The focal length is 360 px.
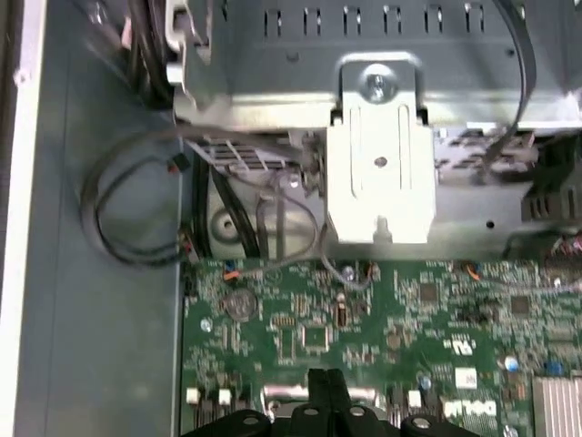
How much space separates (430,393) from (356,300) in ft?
0.245

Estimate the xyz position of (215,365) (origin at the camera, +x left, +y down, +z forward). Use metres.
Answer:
(0.049, 0.094, 0.238)

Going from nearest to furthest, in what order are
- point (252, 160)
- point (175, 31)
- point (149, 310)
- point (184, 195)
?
point (175, 31) < point (149, 310) < point (252, 160) < point (184, 195)

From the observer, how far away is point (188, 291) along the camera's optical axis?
242 mm

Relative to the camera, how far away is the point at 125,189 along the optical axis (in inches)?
6.90

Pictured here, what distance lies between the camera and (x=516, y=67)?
0.526ft

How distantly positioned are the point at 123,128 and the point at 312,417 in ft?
0.495

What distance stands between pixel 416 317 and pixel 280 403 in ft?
0.347

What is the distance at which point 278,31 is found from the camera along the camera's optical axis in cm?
16.6

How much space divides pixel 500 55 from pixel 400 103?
0.051 m

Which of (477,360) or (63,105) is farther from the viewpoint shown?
(477,360)

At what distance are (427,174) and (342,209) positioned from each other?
0.041 m

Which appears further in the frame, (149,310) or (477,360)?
(477,360)

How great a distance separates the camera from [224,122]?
163mm

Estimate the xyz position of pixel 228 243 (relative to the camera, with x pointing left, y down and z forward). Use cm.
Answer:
(4.4, 1.4, 25.7)

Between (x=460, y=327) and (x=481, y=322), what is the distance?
0.046ft

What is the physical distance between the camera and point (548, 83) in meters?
0.160

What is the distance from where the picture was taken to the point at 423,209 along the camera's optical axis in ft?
0.522

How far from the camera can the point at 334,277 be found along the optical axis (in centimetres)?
23.9

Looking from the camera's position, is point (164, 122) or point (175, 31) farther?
point (164, 122)

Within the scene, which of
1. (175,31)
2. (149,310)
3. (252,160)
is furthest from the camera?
(252,160)

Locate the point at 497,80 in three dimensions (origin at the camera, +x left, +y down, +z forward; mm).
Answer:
(-94, -64, 161)

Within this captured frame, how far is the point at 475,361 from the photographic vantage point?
0.232 m
